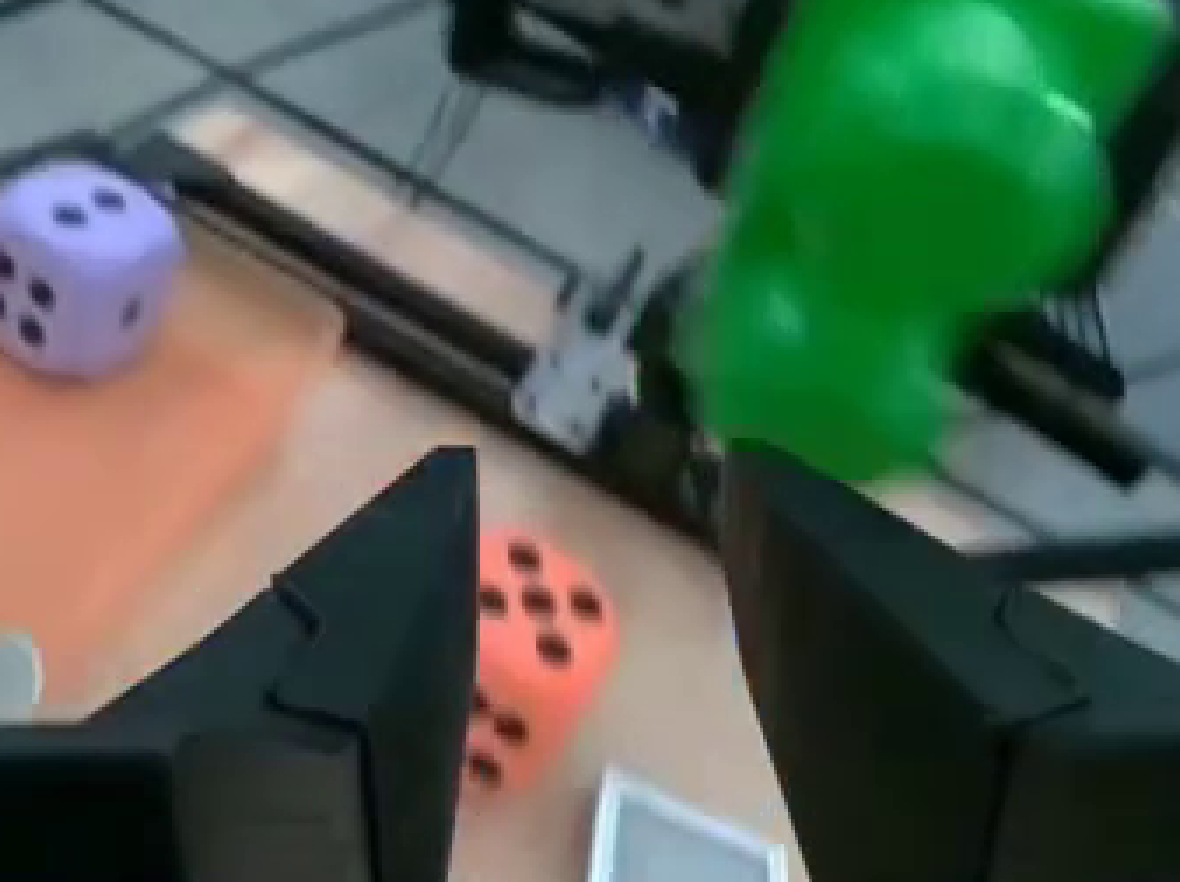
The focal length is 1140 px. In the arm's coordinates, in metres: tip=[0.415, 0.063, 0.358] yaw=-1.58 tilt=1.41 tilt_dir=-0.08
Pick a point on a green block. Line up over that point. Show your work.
Green block: pixel (922, 166)
Where the gripper would land: below the picture
Error right in the picture ≈ 0.016 m
Error up in the picture ≈ 0.009 m
Picture right, in the arm's axes = (cos(yaw), sin(yaw)) = (cos(-1.58), sin(-1.58)) = (-0.009, -1.000)
Picture up, in the arm's axes = (-sin(yaw), cos(yaw)) = (1.000, -0.009)
Move = error right · picture right + error up · picture up = 0.016 · (-0.009, -1.000) + 0.009 · (1.000, -0.009) = (0.009, -0.016) m
Goal = tip + move = (0.415, 0.063) + (0.009, -0.016) = (0.424, 0.047) m
Length of the move = √(0.009² + (-0.016)²) = 0.018 m
Lined up to begin with (within 0.02 m)? 0.018 < 0.02, so yes
